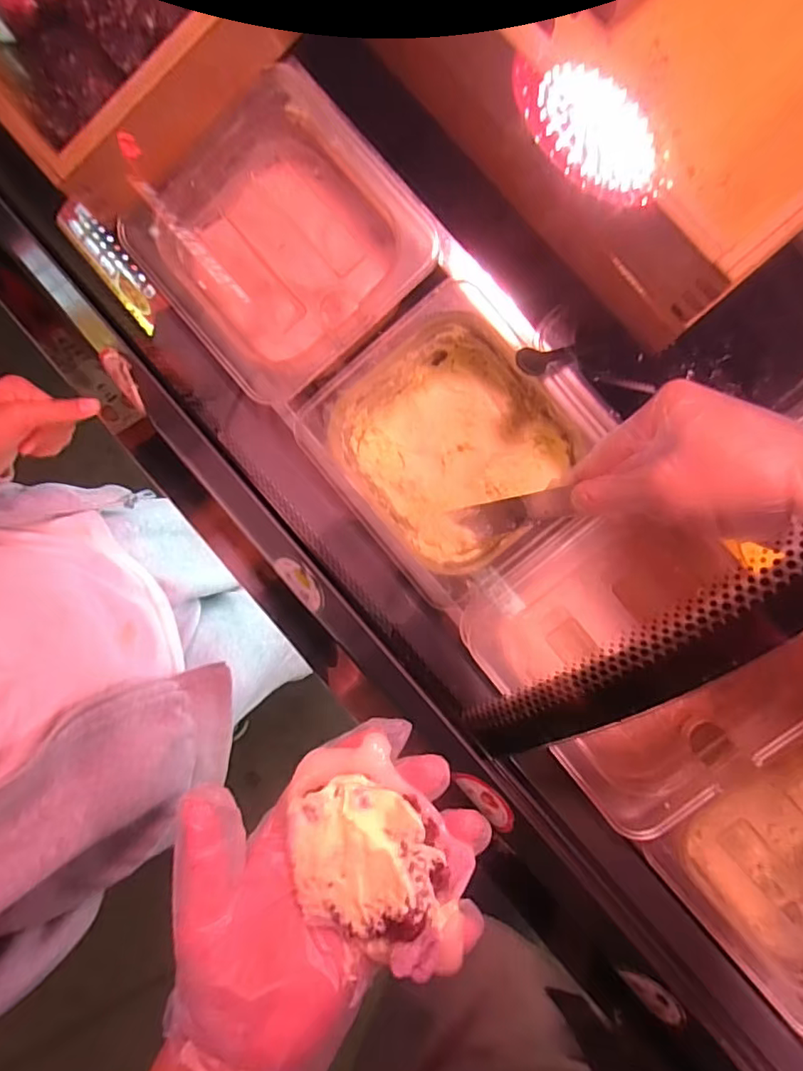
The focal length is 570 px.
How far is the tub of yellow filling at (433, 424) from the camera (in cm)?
40.5
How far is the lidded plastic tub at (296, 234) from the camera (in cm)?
39.7
